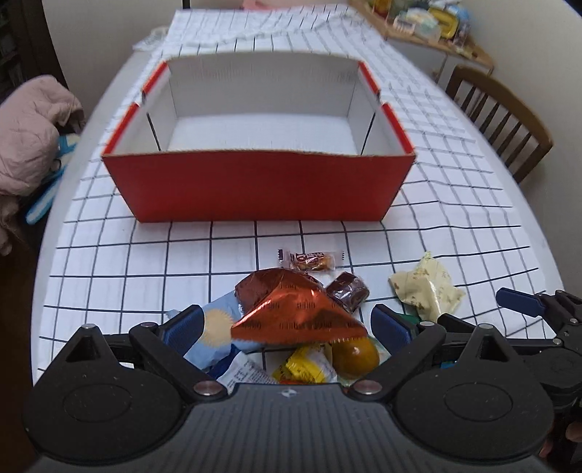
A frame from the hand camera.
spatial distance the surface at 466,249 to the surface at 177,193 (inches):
13.5
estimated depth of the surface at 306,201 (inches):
10.4
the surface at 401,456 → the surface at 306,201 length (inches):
9.5
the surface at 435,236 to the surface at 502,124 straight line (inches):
33.8
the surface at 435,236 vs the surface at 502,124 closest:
surface at 435,236
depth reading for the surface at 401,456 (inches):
1.4
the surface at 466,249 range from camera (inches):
11.7
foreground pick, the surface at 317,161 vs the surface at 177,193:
surface at 317,161
